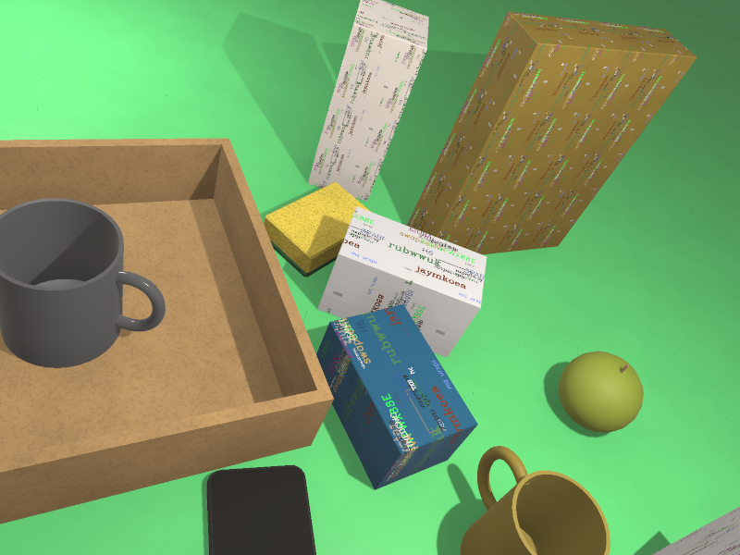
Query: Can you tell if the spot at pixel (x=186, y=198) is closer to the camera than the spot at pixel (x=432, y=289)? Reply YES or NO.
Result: NO
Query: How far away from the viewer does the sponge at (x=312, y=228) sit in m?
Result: 0.638 metres
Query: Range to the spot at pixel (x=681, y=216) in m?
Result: 0.931 metres
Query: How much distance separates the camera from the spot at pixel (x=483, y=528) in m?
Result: 0.465 metres
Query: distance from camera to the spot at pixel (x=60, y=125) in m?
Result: 0.673 metres
